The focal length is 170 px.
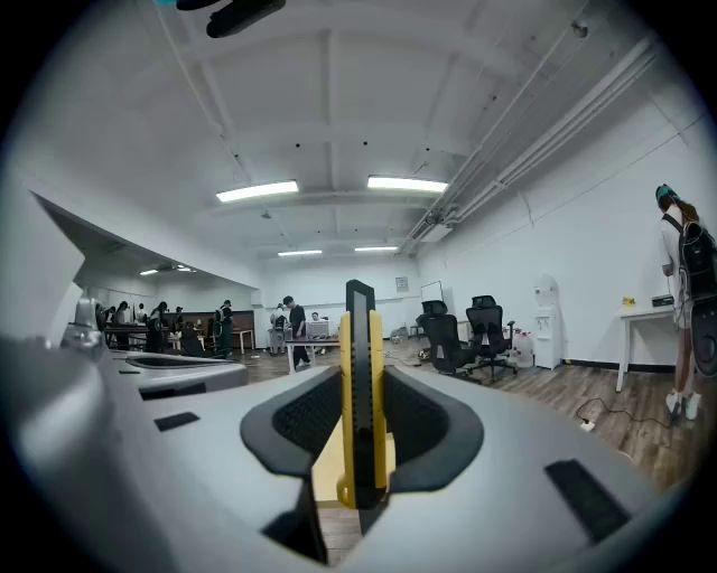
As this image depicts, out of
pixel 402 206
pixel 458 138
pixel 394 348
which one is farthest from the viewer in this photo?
pixel 394 348

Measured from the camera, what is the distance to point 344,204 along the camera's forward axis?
3.329 meters

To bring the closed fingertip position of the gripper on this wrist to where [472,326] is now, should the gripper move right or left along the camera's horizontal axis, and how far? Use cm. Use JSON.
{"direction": "right", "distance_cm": 156.8}

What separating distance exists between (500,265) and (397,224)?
2.923m

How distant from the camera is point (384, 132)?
2.072m

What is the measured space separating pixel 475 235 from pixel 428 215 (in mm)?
1166

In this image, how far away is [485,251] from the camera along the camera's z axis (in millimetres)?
3088

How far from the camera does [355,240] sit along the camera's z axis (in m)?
4.934

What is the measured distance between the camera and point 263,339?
16.930 feet

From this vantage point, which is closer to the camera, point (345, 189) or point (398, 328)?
point (345, 189)

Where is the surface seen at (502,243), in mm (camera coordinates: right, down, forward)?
(2630, -796, 2627)

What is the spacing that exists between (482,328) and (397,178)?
2.377 m

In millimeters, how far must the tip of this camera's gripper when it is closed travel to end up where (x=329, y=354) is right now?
4901

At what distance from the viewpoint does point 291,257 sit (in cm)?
556.3

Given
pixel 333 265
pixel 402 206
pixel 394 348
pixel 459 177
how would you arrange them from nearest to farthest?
pixel 459 177, pixel 402 206, pixel 394 348, pixel 333 265

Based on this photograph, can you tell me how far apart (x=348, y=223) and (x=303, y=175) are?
1.889m

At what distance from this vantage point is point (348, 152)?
7.995 ft

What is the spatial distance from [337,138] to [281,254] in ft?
10.873

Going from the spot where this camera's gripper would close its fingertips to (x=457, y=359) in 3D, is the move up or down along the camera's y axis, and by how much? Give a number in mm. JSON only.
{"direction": "down", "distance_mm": 791}

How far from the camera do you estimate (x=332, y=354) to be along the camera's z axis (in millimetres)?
4516

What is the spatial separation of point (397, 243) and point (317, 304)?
337.0 centimetres

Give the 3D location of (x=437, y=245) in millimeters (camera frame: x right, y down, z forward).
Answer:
(2306, -1238, 4944)

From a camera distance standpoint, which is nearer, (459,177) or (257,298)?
(459,177)

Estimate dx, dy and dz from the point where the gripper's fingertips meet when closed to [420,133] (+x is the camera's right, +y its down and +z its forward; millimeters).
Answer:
(926, -2483, 1988)

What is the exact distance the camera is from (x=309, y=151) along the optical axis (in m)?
2.313

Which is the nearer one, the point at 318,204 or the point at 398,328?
the point at 318,204

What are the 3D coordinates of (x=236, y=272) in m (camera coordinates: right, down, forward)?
(-3.389, -0.349, 3.939)
